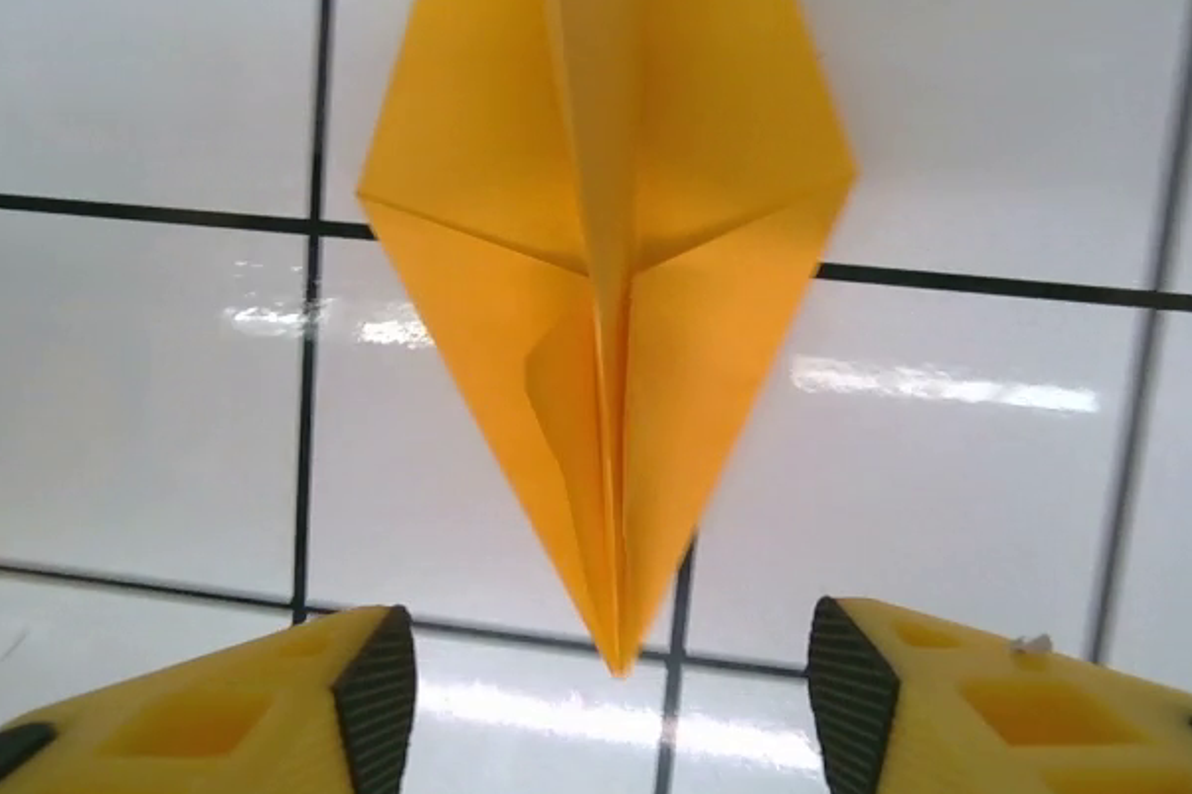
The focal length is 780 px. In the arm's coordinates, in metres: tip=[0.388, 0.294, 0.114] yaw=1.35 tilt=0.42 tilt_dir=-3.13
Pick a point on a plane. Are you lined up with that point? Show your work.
Plane: at (603, 267)
Going straight down, the gripper lands at: (646, 486)
Error right in the picture ≈ -0.007 m
Error up in the picture ≈ 0.048 m
Picture right, in the arm's axes = (cos(yaw), sin(yaw)) = (cos(1.35), sin(1.35)) = (0.219, 0.976)
Picture up, in the arm's axes = (-sin(yaw), cos(yaw)) = (-0.976, 0.219)
Move = error right × picture right + error up × picture up = -0.007 × (0.219, 0.976) + 0.048 × (-0.976, 0.219) = (-0.048, 0.004) m
Goal = tip + move = (0.388, 0.294) + (-0.048, 0.004) = (0.340, 0.298) m
Distance to move = √((-0.048)² + 0.004²) = 0.048 m
Lined up (within 0.02 m)? 0.048 ≥ 0.02, so no
